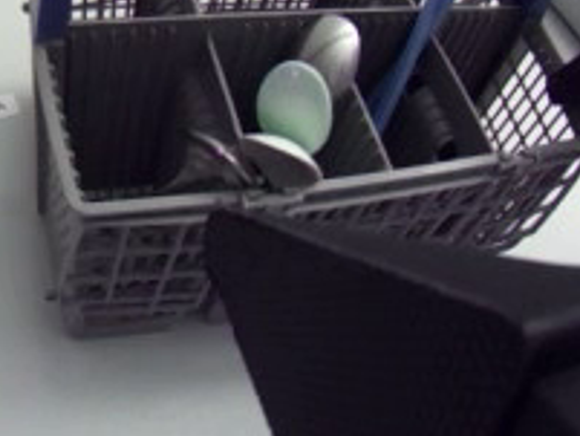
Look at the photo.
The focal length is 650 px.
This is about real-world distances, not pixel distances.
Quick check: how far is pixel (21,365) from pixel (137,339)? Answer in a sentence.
Measured point to point, pixel (21,365) and pixel (137,339) are 5 cm apart.
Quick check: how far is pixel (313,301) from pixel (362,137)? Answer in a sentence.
Measured point to point, pixel (313,301) and pixel (362,137) are 16 cm apart.
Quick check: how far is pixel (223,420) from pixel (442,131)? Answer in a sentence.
Measured point to point, pixel (223,420) and pixel (442,131) are 15 cm apart.
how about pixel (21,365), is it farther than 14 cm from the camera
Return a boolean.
True
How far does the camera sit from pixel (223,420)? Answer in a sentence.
Looking through the camera, pixel (223,420) is about 28 cm away.
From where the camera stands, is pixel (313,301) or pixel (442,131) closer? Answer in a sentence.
In the depth comparison of pixel (313,301) and pixel (442,131), the closer one is pixel (313,301).
